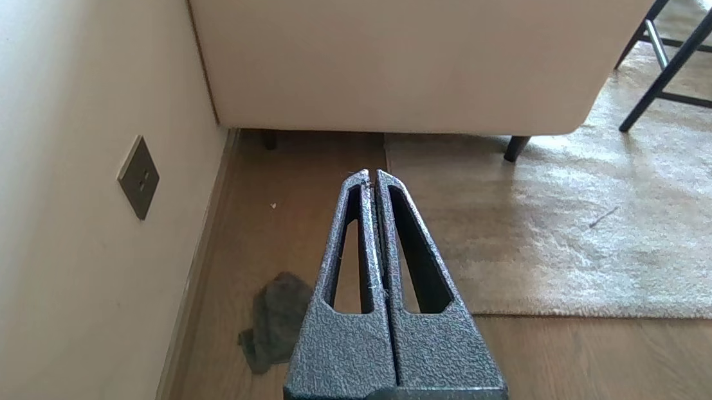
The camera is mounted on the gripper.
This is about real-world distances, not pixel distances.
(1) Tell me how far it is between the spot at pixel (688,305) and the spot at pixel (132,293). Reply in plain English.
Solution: The spot at pixel (132,293) lies at a distance from the spot at pixel (688,305) of about 105 centimeters.
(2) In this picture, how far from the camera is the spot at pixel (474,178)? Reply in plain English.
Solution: Measured from the camera, the spot at pixel (474,178) is 110 centimeters away.
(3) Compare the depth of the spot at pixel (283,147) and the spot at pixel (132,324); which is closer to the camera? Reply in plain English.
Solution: Checking the spot at pixel (283,147) against the spot at pixel (132,324), the one with less depth is the spot at pixel (132,324).
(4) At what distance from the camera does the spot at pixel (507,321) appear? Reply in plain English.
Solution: Seen from the camera, the spot at pixel (507,321) lies at a depth of 85 centimeters.
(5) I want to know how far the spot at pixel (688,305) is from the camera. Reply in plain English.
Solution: The camera sees the spot at pixel (688,305) at a depth of 89 centimeters.
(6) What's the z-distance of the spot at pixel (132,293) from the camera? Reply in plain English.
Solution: From where the picture was taken, the spot at pixel (132,293) is about 54 centimeters away.
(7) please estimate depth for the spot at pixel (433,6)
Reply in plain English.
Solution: The spot at pixel (433,6) sits 77 centimeters from the camera.
